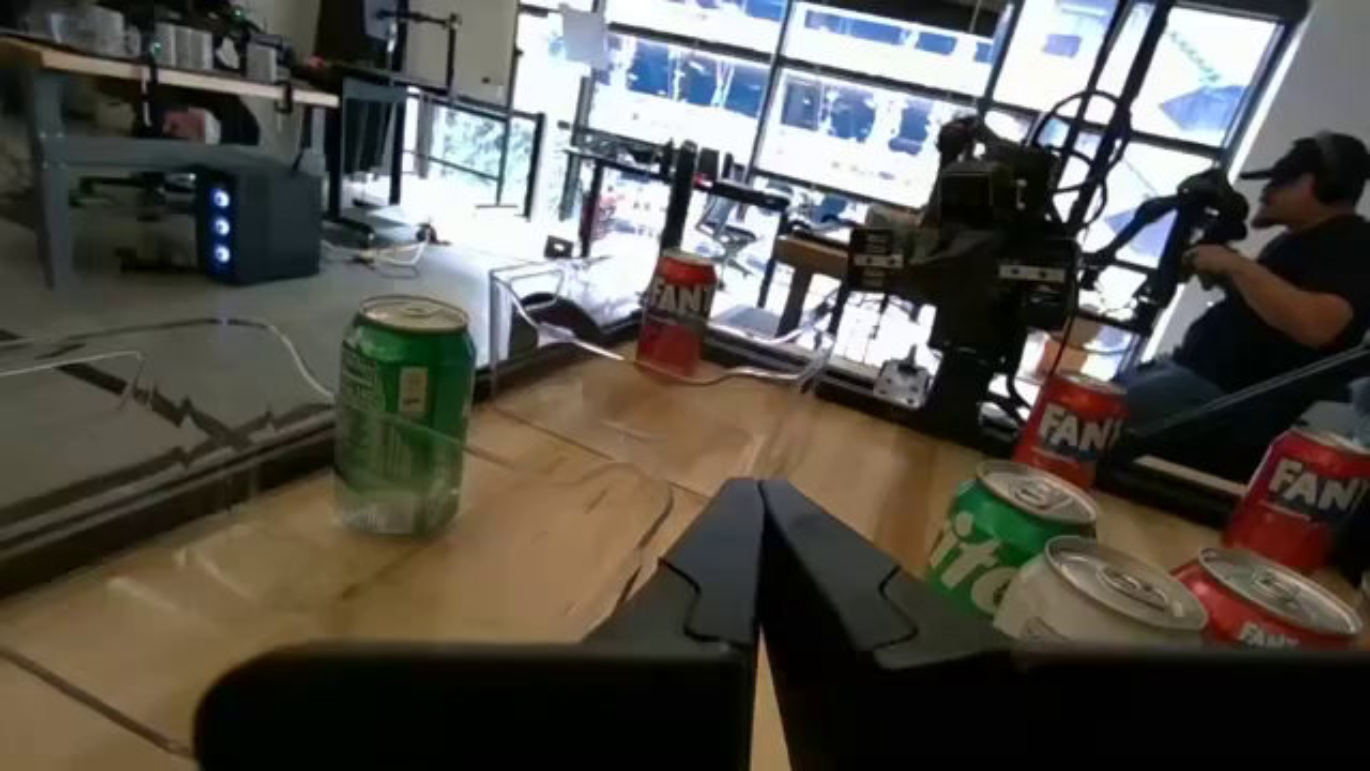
Determine whether the green can near <407, 378> is wider than 100 millimetres. -> Nope.
How much length does the green can near <407, 378> have? Roughly is fine. -> 116 millimetres.
Can you see whether the silver can near <1062, 587> or the green can near <407, 378> is farther from the camera? -> The green can.
